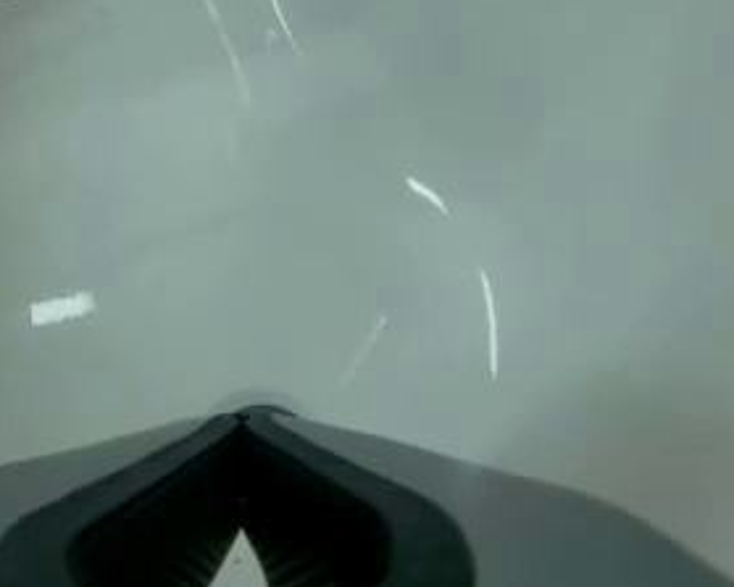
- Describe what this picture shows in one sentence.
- A dark gripper at the bottom edge faces a smooth, pale surface with several bright streaks and a white patch on it, and nothing is clearly being held.
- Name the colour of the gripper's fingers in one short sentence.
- The gripper's fingers are black or very dark grey.
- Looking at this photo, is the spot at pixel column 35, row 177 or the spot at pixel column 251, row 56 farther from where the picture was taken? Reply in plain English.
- The spot at pixel column 251, row 56 is farther.
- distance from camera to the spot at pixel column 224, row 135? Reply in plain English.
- Around 14.1 inches.
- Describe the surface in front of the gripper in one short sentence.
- It is a smooth, plain, slightly glossy-looking surface with bright streaks on it.
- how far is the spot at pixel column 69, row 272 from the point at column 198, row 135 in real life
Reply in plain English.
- roughly 7.5 inches
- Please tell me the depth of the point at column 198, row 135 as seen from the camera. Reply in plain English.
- It's roughly 13.9 inches from the lens.
